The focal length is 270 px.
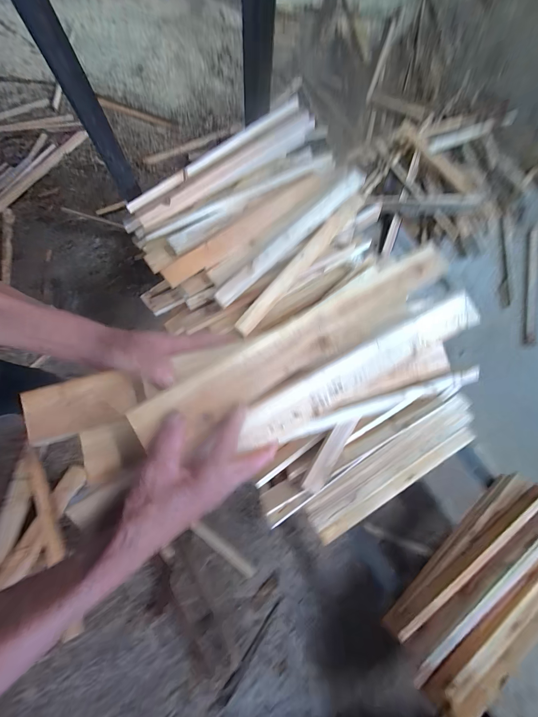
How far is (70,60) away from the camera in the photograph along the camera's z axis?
452 mm

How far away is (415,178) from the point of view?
1065mm

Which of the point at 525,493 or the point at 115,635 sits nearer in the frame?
the point at 525,493

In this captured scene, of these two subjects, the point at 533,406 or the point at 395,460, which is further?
the point at 533,406

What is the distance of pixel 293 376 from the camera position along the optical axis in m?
0.294

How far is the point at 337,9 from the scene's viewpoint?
1.263 m

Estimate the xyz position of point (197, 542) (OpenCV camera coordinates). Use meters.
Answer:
(-0.216, 0.555, 0.791)

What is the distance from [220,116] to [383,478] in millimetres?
1453

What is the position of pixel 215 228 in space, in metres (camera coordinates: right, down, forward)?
(-0.125, -0.302, 0.633)

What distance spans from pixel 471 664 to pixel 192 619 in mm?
673

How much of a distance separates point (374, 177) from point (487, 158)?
470 mm

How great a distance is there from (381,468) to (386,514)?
0.273 metres

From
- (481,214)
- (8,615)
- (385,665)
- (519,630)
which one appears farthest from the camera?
(481,214)

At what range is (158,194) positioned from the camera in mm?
652

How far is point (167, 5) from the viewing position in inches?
43.16

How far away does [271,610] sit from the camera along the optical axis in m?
0.751

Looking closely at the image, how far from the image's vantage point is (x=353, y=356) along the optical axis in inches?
11.96

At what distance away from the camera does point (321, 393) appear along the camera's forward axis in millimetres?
300

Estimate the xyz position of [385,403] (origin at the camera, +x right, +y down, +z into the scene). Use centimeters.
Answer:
(15.8, 6.2, 36.1)

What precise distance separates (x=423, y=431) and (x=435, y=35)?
1.813m

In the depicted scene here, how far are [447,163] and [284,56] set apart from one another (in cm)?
88.3

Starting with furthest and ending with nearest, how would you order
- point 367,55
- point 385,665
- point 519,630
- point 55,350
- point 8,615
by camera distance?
point 367,55 → point 385,665 → point 519,630 → point 55,350 → point 8,615

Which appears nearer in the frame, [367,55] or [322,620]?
[322,620]
